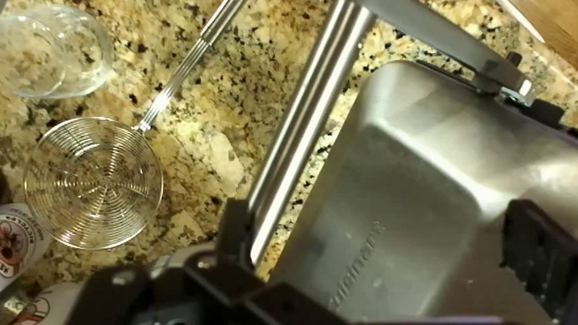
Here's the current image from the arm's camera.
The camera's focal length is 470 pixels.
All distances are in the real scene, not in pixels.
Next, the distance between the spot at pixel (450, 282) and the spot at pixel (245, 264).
0.156 meters
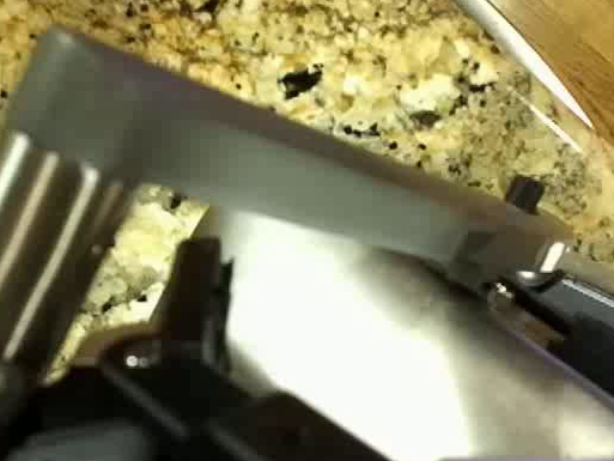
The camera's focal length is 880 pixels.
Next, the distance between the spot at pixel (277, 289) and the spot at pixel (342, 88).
0.209 meters
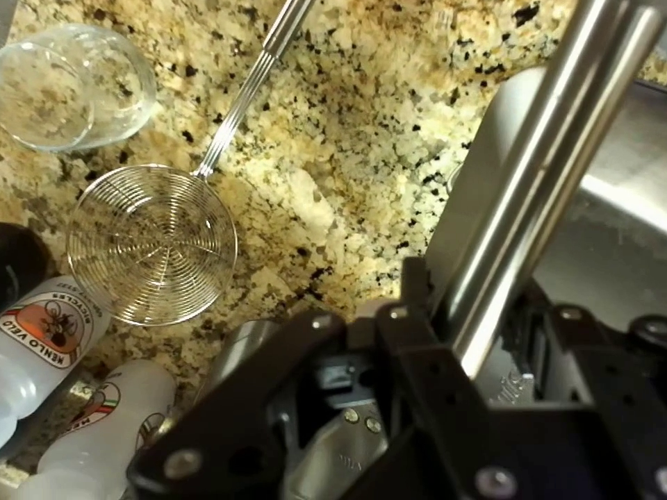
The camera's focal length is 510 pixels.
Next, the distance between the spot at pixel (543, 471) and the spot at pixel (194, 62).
0.418 meters
